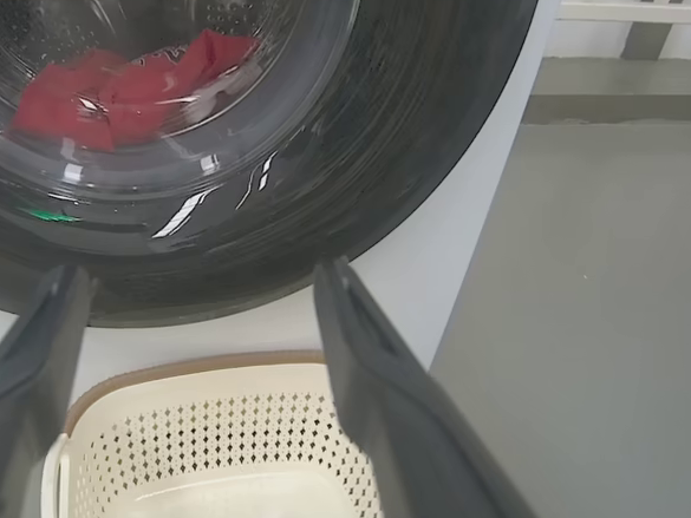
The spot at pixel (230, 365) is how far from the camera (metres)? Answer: 0.521m
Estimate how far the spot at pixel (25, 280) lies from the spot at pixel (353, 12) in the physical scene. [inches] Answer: 11.2in
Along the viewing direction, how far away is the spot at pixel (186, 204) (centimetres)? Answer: 39.3cm
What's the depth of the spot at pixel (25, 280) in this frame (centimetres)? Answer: 36.3cm
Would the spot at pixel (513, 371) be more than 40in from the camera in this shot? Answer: No
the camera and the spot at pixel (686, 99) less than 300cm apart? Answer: Yes
